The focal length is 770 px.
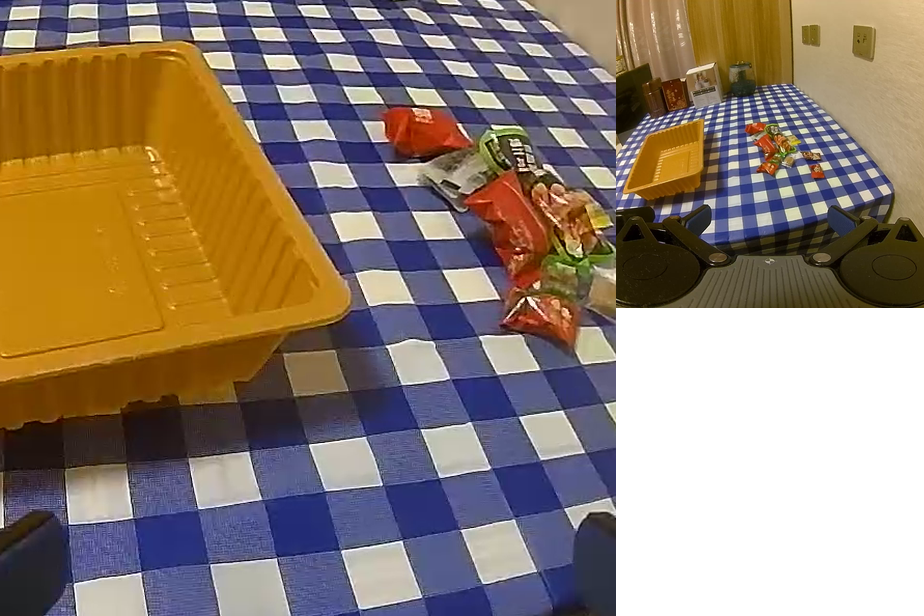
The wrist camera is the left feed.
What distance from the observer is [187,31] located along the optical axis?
0.65m

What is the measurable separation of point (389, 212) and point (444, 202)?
0.04 meters

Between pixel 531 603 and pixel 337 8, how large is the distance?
60.2 centimetres

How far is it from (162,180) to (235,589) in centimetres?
27.7

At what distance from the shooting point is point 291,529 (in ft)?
1.03

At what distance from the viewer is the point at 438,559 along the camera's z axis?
313 mm

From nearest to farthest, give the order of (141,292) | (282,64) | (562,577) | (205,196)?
1. (562,577)
2. (141,292)
3. (205,196)
4. (282,64)

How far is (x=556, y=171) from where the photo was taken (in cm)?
56.4

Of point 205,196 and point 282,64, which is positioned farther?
point 282,64

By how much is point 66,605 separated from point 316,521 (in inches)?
4.35

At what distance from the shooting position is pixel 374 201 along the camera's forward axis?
49.7 cm

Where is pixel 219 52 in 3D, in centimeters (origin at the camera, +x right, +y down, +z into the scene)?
(-7.5, -21.5, 62.2)

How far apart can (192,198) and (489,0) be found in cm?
53.8

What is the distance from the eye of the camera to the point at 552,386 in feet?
1.31

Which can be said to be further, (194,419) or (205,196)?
(205,196)

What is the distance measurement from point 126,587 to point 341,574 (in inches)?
3.43

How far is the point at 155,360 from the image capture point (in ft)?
1.05

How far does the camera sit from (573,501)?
343 millimetres

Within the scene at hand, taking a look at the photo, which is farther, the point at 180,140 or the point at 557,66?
the point at 557,66

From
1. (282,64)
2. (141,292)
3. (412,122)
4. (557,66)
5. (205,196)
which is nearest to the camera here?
(141,292)

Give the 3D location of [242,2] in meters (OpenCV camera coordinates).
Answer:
(-0.063, -0.296, 0.709)

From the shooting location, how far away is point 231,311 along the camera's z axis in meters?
0.41

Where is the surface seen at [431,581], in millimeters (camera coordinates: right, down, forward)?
(51, 114, 304)
